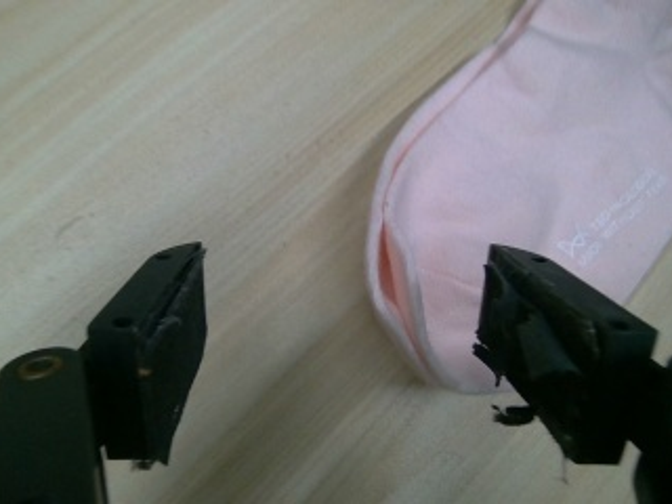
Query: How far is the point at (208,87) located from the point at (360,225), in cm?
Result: Best guess: 7 cm.
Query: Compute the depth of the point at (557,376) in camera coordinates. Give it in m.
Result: Its depth is about 0.08 m.
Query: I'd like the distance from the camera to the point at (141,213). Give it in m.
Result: Around 0.13 m.
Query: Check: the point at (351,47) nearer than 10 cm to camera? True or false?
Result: false
